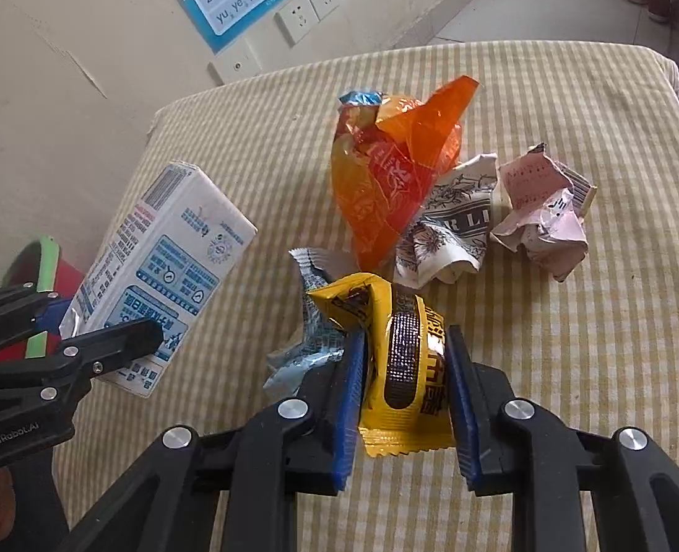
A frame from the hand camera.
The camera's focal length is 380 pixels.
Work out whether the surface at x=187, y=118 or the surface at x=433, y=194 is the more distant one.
surface at x=187, y=118
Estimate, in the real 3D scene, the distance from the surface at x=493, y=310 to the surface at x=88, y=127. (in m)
0.620
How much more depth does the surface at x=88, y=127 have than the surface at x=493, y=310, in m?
0.288
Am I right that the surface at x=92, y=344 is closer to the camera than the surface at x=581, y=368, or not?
Yes.
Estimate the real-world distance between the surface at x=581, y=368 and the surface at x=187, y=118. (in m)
0.441
